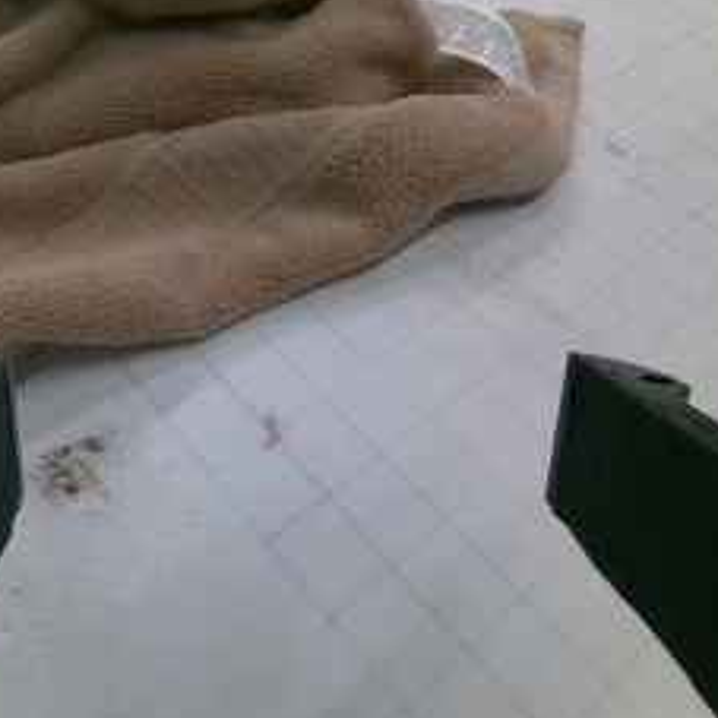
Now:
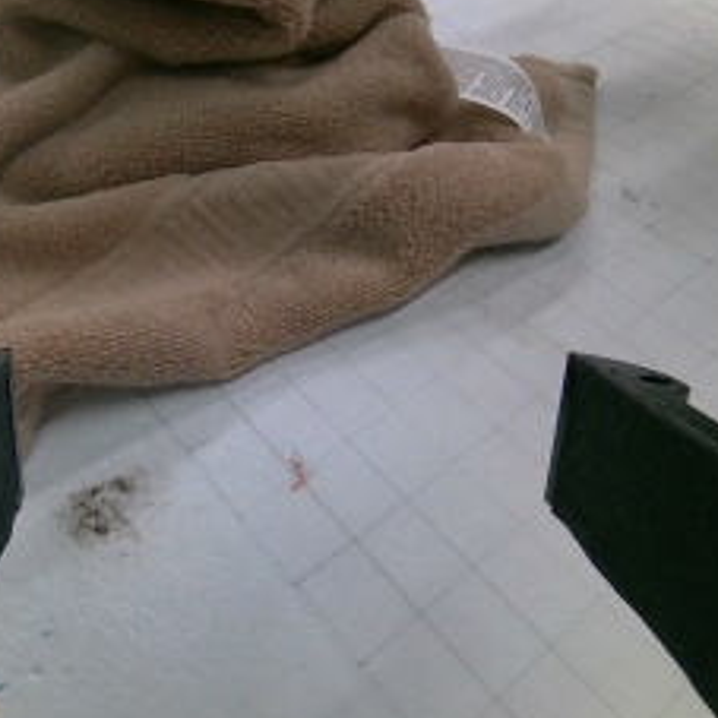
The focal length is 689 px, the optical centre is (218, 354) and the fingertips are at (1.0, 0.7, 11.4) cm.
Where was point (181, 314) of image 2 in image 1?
[153, 273]
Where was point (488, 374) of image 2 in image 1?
[466, 330]
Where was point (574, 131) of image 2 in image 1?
[559, 85]
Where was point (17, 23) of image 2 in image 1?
out of view
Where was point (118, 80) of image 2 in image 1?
[88, 36]
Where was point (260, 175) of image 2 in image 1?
[233, 131]
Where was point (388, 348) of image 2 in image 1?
[365, 305]
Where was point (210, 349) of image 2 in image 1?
[181, 307]
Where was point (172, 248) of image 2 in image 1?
[145, 207]
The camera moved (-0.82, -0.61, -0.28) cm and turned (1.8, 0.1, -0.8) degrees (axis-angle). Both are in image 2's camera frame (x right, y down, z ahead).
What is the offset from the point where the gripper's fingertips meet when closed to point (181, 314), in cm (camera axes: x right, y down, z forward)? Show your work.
In image 1: (153, 273)
Lens distortion: small
With the camera's turn undone = (153, 273) rotated by (-1.8, -0.1, 0.8) degrees = (153, 294)
Shift in x = 153 - 181 = -28 px
Pixels from centre = 153 - 218 = -65 px
Depth = (focal length · move right - pixels from centre · move ahead) / shift = (689 · (-0.82) - (-65) · (-0.28)) / (-28) = (-564.98 - 18.2) / (-28) = -583.18 / (-28) = 20.8 cm
Right of the camera = (x - centre x) · depth / focal length = (181 - 218) · 20.8 / 689 = -1.1 cm
Down from the camera = (y - centre y) · depth / focal length = (314 - 354) · 20.8 / 689 = -1.2 cm
From the fingertips = (right, down, depth) - fingertips = (-1.1, -1.2, 20.8) - (1.0, 0.7, 11.4) = (-2.1, -1.9, 9.4) cm
Between the fingers? no
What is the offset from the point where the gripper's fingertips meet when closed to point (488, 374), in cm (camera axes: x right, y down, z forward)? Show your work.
In image 1: (466, 330)
Lens distortion: small
With the camera's turn undone = (466, 330) rotated by (-1.8, -0.1, 0.8) degrees = (465, 355)
Shift in x = 465 - 488 = -23 px
Pixels from centre = 465 - 218 = 247 px
Depth = (focal length · move right - pixels from centre · move ahead) / shift = (689 · (-0.82) - 247 · (-0.28)) / (-23) = (-564.98 - (-69.16)) / (-23) = -495.82 / (-23) = 21.6 cm
Right of the camera = (x - centre x) · depth / focal length = (488 - 218) · 21.6 / 689 = 8.5 cm
Down from the camera = (y - centre y) · depth / focal length = (374 - 354) · 21.6 / 689 = 0.6 cm
From the fingertips = (right, down, depth) - fingertips = (8.5, 0.6, 21.6) - (1.0, 0.7, 11.4) = (7.5, -0.1, 10.2) cm
Between the fingers? no
